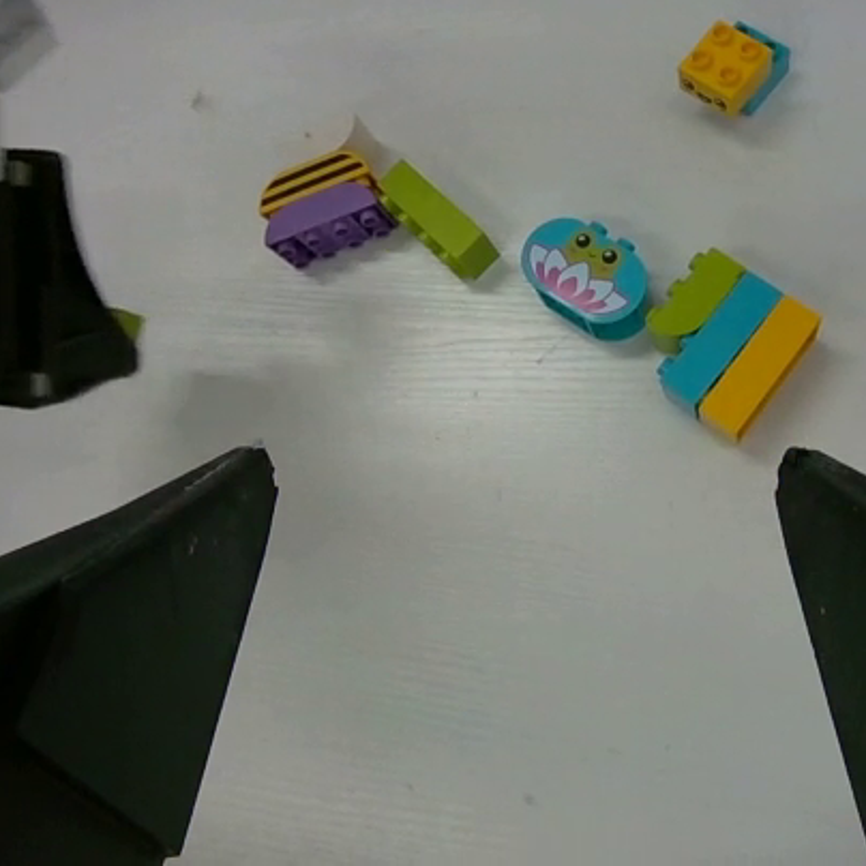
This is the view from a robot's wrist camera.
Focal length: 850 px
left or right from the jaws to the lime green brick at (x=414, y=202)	Left
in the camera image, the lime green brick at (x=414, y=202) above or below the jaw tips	Above
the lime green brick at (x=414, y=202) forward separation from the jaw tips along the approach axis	24.7 cm
